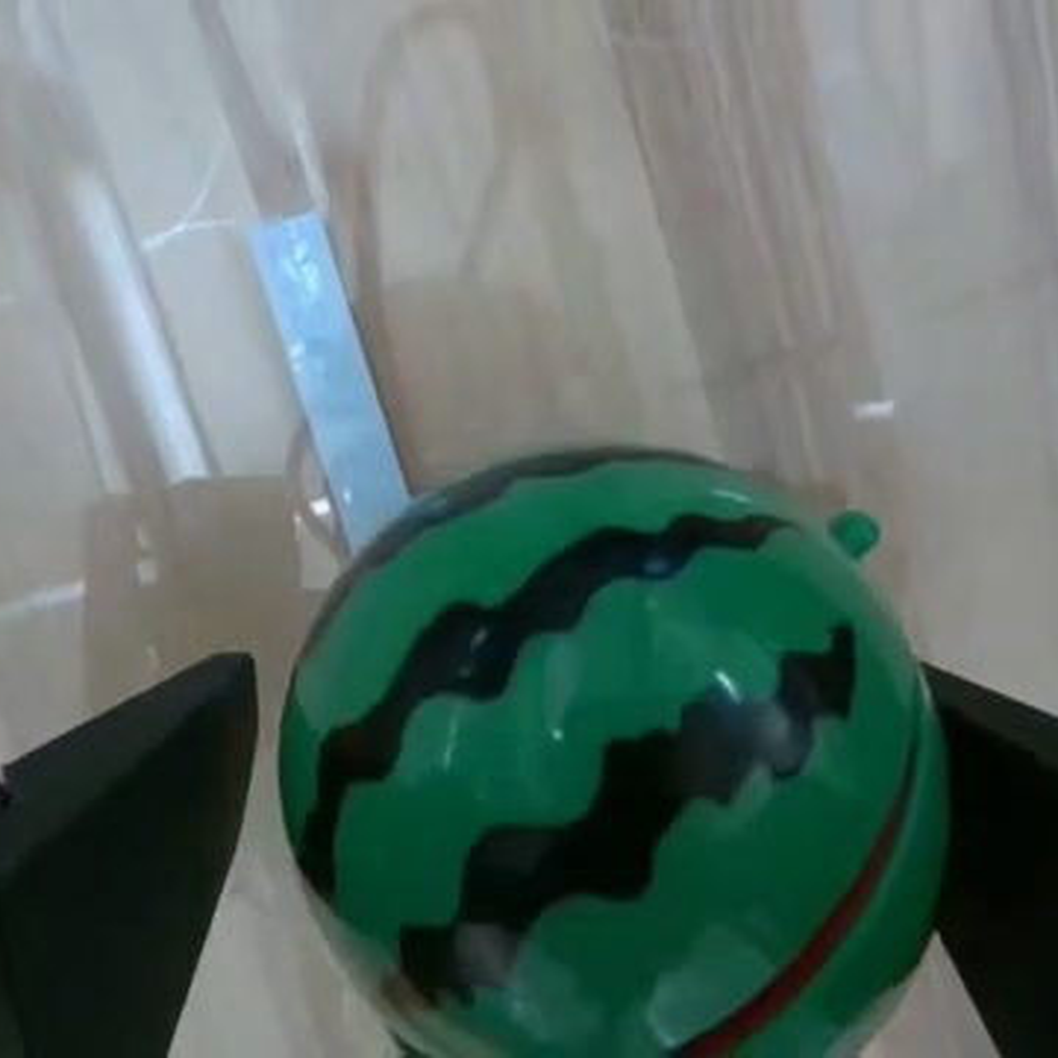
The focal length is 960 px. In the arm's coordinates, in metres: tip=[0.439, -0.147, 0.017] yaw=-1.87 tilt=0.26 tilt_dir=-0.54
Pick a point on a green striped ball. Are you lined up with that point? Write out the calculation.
Green striped ball: pixel (603, 777)
Going straight down, the gripper lands at: (565, 703)
Error right in the image: about -0.003 m
Error up in the image: about 0.005 m (measured in the arm's xy plane; from this camera angle, the point appears below the landing spot)
Image right, in the arm's axes = (cos(yaw), sin(yaw)) = (cos(-1.87), sin(-1.87)) = (-0.295, -0.956)
Image up, in the arm's axes = (-sin(yaw), cos(yaw)) = (0.956, -0.295)
Move = error right * image right + error up * image up = -0.003 * (-0.295, -0.956) + 0.005 * (0.956, -0.295) = (0.006, 0.001) m
Target = tip + move = (0.439, -0.147) + (0.006, 0.001) = (0.445, -0.146) m
Length of the move = sqrt(0.006^2 + 0.001^2) = 0.006 m
Lined up (within 0.02 m)? 0.006 < 0.02, so yes
